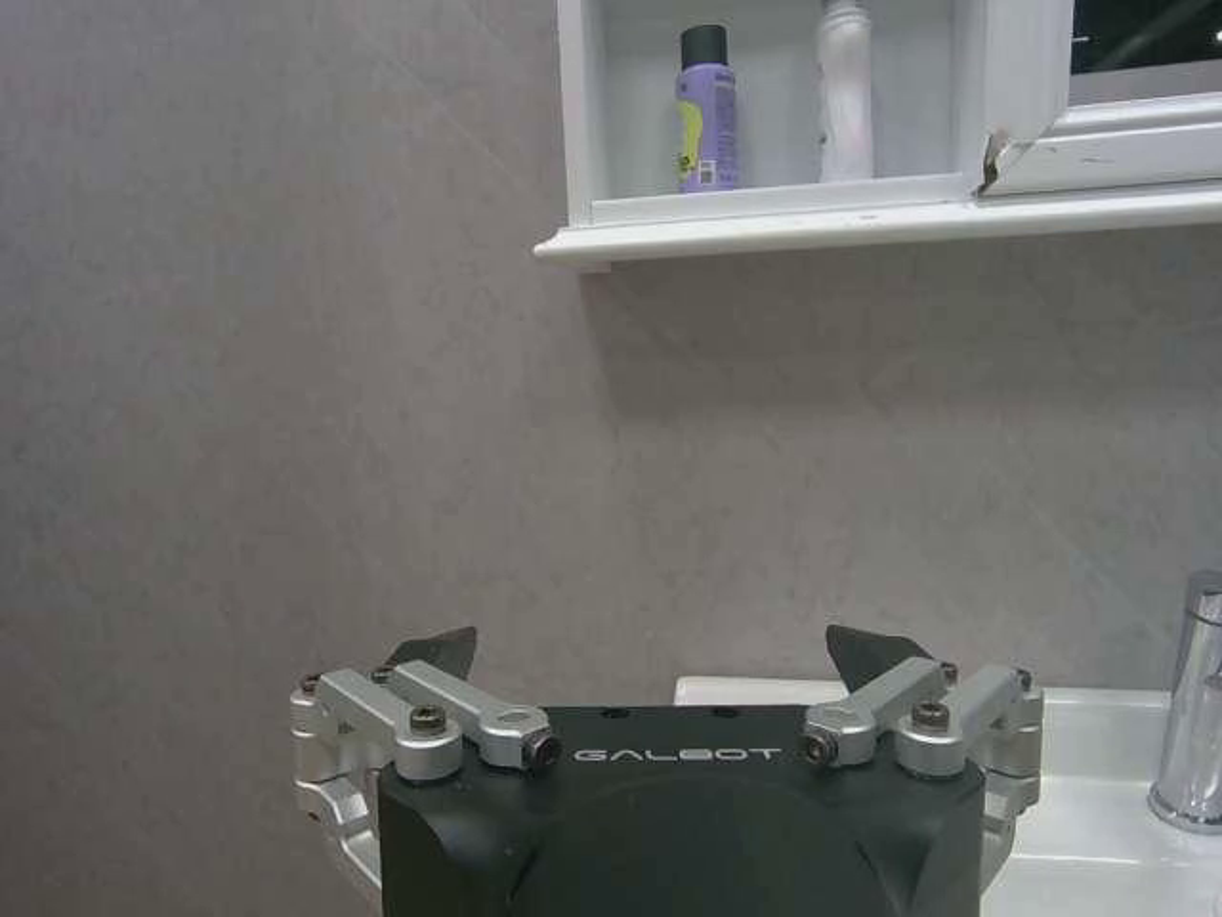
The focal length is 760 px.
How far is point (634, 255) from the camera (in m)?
0.524
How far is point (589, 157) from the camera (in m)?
0.538
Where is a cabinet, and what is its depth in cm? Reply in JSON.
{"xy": [766, 226], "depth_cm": 49.9}
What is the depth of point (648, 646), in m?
0.703
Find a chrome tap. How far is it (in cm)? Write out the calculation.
Position in the image: (1194, 705)
Endpoints: (1184, 610), (1184, 828)
Apparent span = 828 - 610 = 218 px
Actual span ≈ 16.8 cm
Distance = focal length × actual span / apparent span = 760 × 16.8 / 218 = 58.6 cm
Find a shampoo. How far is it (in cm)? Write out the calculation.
Position in the image: (705, 109)
Endpoints: (679, 109), (736, 108)
Apparent span = √((736 - 679)² + (109 - 108)²) = 57 px
Actual span ≈ 4.2 cm
Distance = focal length × actual span / apparent span = 760 × 4.2 / 57 = 56.0 cm
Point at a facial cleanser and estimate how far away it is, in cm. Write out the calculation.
Position in the image: (846, 94)
Endpoints: (819, 92), (870, 90)
Apparent span = √((870 - 819)² + (92 - 90)²) = 51 px
Actual span ≈ 3.6 cm
Distance = focal length × actual span / apparent span = 760 × 3.6 / 51 = 53.6 cm
